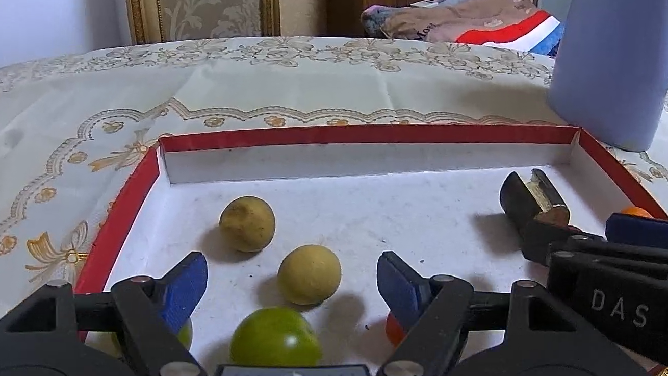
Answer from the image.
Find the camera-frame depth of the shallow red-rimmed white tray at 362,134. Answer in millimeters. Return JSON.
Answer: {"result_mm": 237}
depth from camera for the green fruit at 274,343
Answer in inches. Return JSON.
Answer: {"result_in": 4.7}
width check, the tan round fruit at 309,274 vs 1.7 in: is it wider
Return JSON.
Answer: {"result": false}
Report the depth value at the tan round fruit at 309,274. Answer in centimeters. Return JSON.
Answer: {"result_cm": 16.0}
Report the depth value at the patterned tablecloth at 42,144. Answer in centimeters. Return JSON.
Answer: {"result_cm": 30.0}
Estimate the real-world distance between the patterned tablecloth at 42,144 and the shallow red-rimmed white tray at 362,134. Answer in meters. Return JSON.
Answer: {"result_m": 0.284}
